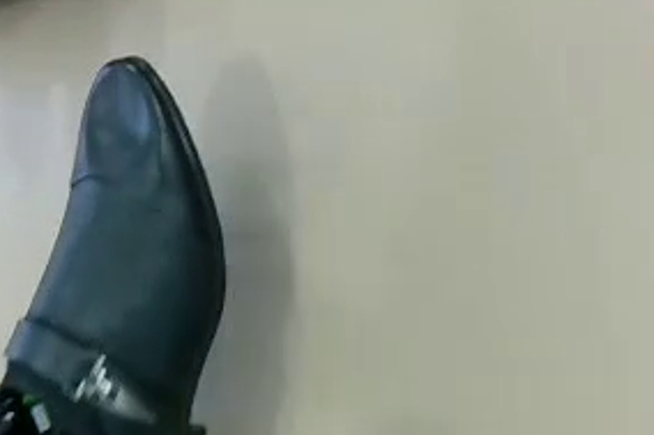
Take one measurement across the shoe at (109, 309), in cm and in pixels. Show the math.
True size ~ 9.9 cm
Edge pixels: (32, 300), (217, 322)
Size in pixels = sqrt((217 - 32)**2 + (322 - 300)**2) = 186 px
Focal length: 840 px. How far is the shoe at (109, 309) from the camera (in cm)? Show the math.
Depth = focal length * true size / size in pixels = 840 * 9.9 / 186 = 44.7 cm
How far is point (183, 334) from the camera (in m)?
0.431
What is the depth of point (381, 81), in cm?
41.1
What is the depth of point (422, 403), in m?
0.412
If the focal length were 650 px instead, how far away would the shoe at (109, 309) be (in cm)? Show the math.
Depth = focal length * true size / size in pixels = 650 * 9.9 / 186 = 34.6 cm
